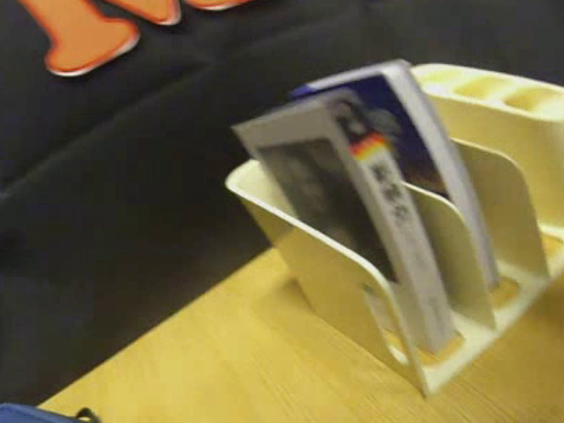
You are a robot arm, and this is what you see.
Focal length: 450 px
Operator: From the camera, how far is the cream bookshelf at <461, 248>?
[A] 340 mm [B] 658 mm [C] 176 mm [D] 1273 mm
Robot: A
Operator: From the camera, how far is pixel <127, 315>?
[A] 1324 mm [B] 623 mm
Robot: B
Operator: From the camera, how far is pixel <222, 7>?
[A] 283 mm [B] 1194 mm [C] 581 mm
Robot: C
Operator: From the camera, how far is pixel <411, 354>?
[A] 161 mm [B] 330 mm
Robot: B
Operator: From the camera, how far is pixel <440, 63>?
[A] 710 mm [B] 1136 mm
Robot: A
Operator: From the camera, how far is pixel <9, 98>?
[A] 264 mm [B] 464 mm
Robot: B
